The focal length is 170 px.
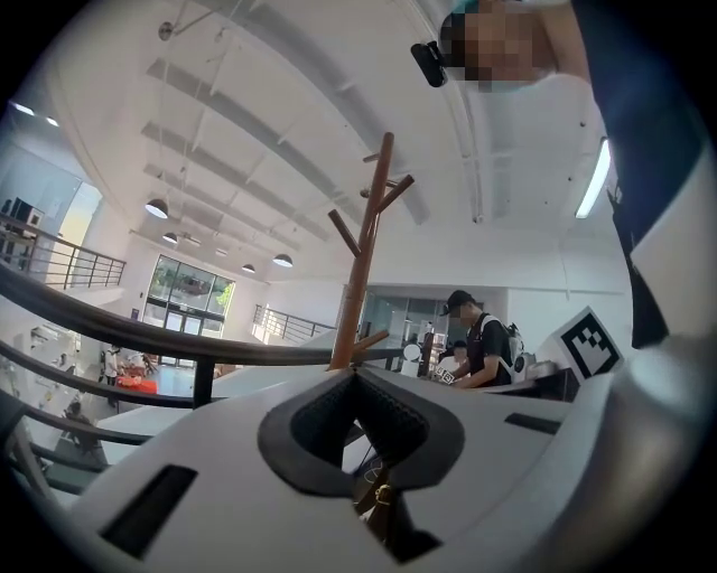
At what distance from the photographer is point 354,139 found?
1.922 metres

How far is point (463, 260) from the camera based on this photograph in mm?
2755

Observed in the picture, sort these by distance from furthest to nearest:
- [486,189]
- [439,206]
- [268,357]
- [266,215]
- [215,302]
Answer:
[215,302]
[266,215]
[439,206]
[486,189]
[268,357]

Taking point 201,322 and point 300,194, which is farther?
point 201,322

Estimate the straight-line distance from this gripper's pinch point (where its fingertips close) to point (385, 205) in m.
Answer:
0.298

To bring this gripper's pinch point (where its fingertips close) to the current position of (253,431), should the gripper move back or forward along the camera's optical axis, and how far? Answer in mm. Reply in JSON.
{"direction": "back", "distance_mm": 65}

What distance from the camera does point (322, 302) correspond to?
4.588 metres

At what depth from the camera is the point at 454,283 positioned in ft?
9.035

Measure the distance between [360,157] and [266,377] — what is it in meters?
3.637

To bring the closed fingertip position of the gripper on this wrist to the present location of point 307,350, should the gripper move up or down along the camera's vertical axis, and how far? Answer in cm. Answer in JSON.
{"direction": "down", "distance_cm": 25.1}

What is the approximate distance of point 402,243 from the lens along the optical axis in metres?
3.563

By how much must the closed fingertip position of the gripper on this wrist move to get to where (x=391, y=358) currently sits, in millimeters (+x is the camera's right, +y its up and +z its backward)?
(302, -588, -1309)

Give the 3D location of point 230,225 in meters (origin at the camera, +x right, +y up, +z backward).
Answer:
(-3.938, 1.919, -4.372)

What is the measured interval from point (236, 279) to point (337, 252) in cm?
397.5

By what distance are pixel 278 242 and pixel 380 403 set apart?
5846 mm

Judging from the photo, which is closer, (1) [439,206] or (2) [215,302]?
(1) [439,206]

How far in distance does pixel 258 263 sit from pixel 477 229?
6.695 meters

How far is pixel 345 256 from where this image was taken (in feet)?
14.393

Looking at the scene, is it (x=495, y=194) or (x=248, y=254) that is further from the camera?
(x=248, y=254)

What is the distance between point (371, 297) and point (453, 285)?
2.561m

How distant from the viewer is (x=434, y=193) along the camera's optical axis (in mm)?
2636

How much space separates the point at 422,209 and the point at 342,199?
5.675ft

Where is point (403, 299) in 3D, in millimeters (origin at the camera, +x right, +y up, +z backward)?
(1354, -361, -4738)

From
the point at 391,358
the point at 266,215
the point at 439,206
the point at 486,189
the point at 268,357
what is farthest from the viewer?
the point at 266,215

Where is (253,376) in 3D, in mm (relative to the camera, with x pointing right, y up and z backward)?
(-1338, -1171, -1846)

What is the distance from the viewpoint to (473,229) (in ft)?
9.110

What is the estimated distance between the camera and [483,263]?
253.0 centimetres
